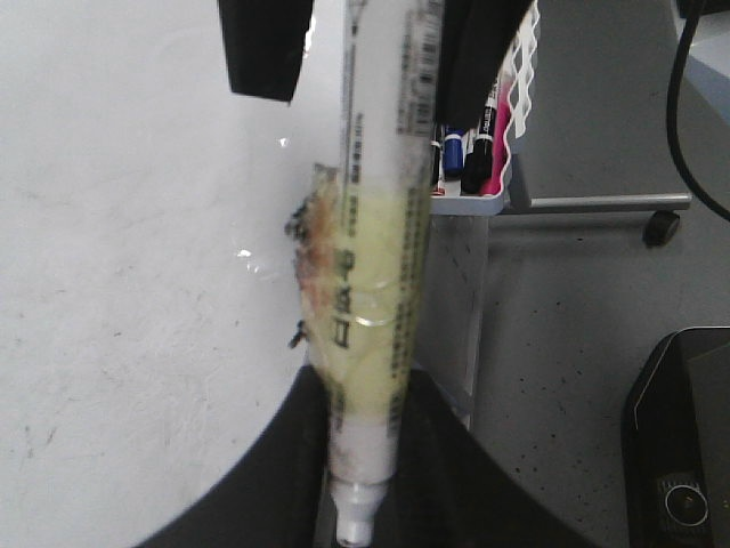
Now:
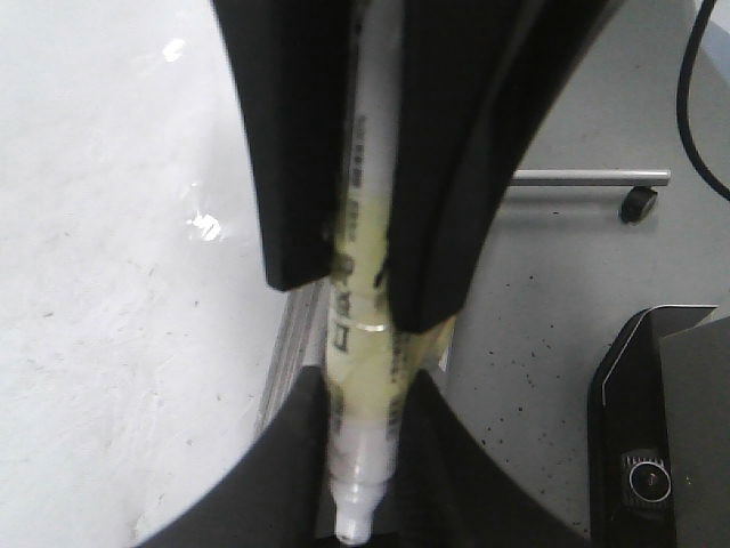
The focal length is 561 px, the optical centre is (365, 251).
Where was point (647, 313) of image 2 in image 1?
[675, 335]
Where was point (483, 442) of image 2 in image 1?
[516, 470]
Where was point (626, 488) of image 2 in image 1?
[663, 512]
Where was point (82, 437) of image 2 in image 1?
[146, 436]
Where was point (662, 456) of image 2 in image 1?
[697, 479]
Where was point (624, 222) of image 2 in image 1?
[648, 246]
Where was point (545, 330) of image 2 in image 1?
[575, 356]
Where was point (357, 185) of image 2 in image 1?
moved
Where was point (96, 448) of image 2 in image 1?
[157, 445]
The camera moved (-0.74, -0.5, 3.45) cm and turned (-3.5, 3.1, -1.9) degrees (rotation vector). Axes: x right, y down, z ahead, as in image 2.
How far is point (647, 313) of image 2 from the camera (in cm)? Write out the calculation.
Same point in image 1: (675, 335)
Lens distortion: small
Corrected for the turn = (675, 335) rotated by (3.5, -3.1, 1.9) degrees = (632, 308)
Shift in x = 632 - 647 = -15 px
Pixels from centre = 632 - 365 = 267 px
Depth = (focal length × move right - pixels from centre × move ahead) / shift = (561 × (-0.74) - 267 × 3.45) / (-15) = (-415.14 - 921.15) / (-15) = -1336.29 / (-15) = 89.1 cm
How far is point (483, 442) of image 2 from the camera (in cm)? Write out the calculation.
Same point in image 1: (516, 470)
Lens distortion: small
Corrected for the turn = (516, 470) rotated by (3.5, -3.1, 1.9) degrees = (475, 433)
Shift in y = 433 - 442 = -9 px, too small to triangulate
Depth by eye ≈ 99.2 cm
